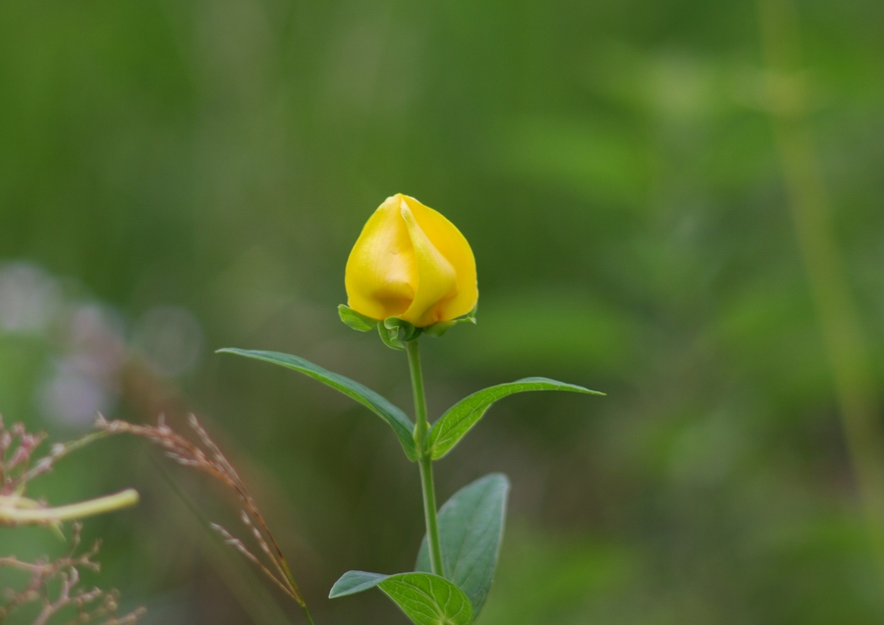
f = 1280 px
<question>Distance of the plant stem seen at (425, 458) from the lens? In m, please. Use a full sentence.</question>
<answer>Measured from the camera, the plant stem seen at (425, 458) is 0.18 meters away.</answer>
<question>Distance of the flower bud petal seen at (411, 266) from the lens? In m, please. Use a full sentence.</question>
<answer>Measured from the camera, the flower bud petal seen at (411, 266) is 0.18 meters away.</answer>
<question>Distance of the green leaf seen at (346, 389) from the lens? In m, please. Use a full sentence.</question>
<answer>Measured from the camera, the green leaf seen at (346, 389) is 0.17 meters away.</answer>
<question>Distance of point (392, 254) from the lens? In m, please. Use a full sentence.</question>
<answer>Measured from the camera, point (392, 254) is 0.18 meters away.</answer>
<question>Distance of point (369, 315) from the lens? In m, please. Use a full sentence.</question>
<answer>Measured from the camera, point (369, 315) is 0.18 meters away.</answer>
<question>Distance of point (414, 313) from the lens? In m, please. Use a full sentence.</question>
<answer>Measured from the camera, point (414, 313) is 0.18 meters away.</answer>
